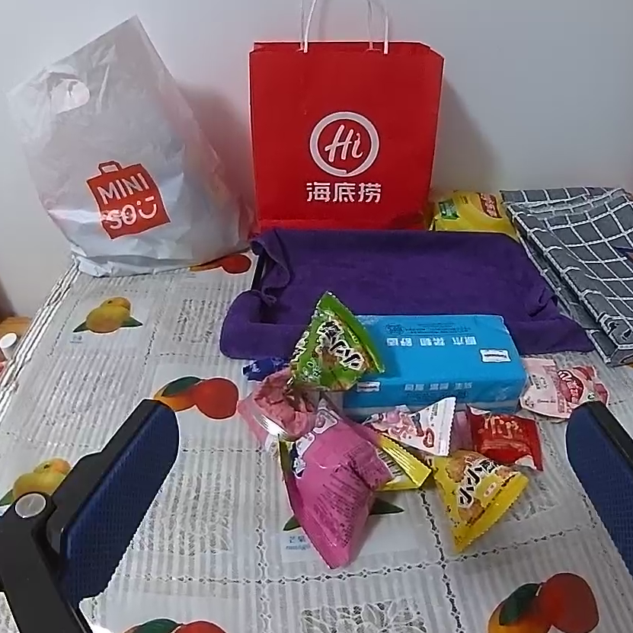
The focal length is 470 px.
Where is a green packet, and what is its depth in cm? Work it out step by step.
Position in the image: (333, 352)
Endpoints: (311, 319), (347, 388)
Apparent size = √((347 - 311)² + (388 - 319)²) = 78 px
Actual size ≈ 5.9 cm
Depth = focal length · actual size / apparent size = 470 · 5.9 / 78 = 35.6 cm
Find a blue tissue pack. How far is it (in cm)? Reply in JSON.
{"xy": [434, 359], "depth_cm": 38.4}
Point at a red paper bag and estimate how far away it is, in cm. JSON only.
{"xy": [341, 114], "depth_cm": 54.3}
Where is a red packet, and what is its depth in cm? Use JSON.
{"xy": [506, 438], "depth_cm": 35.3}
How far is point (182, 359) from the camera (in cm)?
44.4
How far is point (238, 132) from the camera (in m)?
0.643
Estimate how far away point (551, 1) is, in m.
0.587
